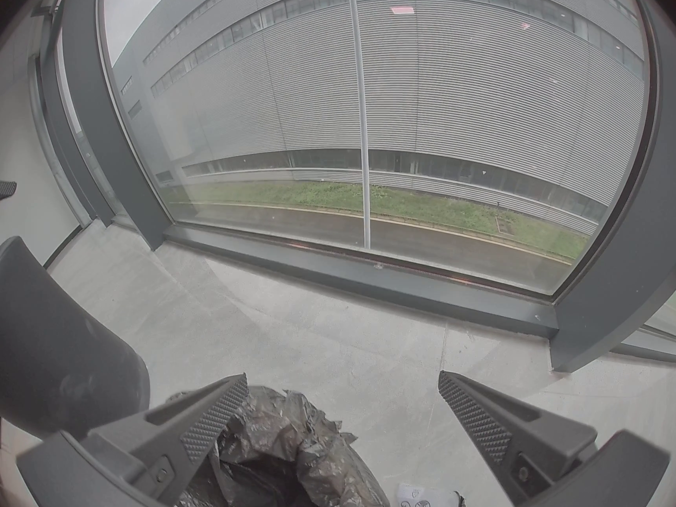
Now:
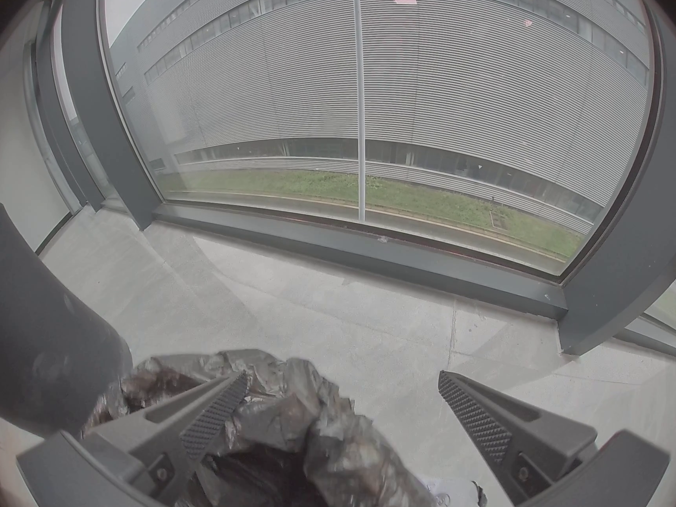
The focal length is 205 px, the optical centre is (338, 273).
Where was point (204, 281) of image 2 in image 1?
[215, 304]
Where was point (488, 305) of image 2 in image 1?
[480, 326]
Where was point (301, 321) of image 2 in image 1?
[304, 344]
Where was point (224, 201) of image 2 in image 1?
[232, 226]
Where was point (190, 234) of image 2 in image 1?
[200, 256]
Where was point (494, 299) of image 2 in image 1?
[485, 321]
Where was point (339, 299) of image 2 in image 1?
[338, 323]
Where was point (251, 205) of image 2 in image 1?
[257, 231]
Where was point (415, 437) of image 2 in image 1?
[404, 450]
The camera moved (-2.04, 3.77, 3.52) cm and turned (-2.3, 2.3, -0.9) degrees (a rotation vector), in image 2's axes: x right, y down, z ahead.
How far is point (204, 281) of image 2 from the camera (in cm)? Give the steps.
Same point in image 1: (215, 304)
Lens distortion: too large to triangulate
Depth by eye: about 45.4 cm
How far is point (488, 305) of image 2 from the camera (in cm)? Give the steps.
Same point in image 1: (480, 326)
Lens distortion: too large to triangulate
Depth by eye: about 35.5 cm
